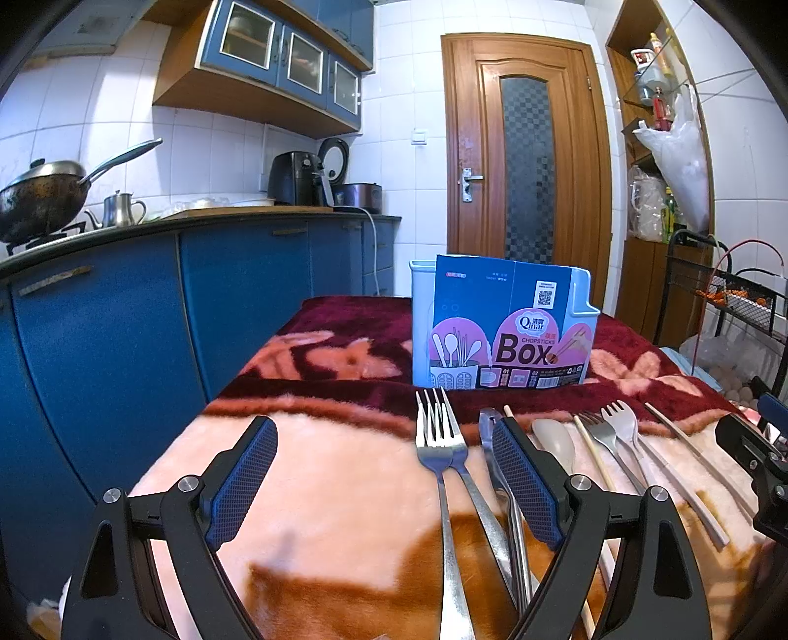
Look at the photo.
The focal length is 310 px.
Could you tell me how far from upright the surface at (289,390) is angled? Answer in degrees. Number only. 90
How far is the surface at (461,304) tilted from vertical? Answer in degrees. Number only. 3
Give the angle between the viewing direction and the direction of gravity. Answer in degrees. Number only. 72
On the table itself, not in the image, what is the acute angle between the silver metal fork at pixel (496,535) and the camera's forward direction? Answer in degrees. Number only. 9
